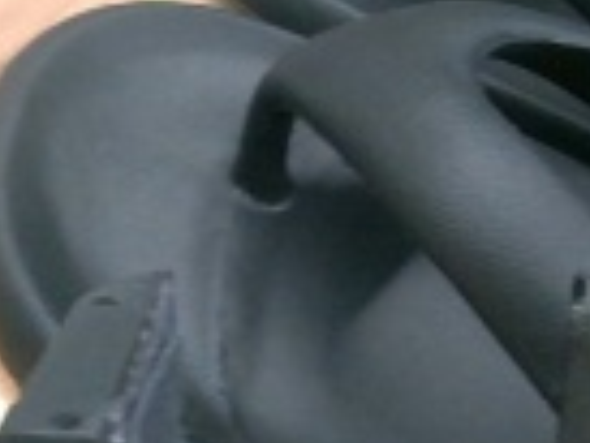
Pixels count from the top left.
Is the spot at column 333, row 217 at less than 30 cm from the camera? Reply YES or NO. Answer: YES.
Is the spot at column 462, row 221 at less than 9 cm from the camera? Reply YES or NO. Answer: NO.
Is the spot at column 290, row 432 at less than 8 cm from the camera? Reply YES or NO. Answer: NO.
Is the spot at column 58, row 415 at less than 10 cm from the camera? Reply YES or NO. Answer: YES.
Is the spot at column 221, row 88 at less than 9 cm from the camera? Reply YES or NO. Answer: NO.
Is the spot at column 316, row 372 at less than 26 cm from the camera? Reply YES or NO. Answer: YES.
